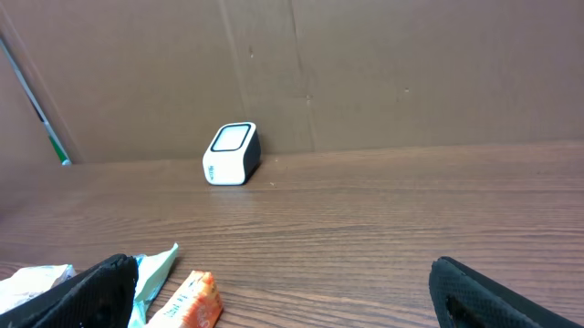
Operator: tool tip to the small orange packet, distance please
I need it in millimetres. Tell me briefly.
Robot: About 216 millimetres from the small orange packet.
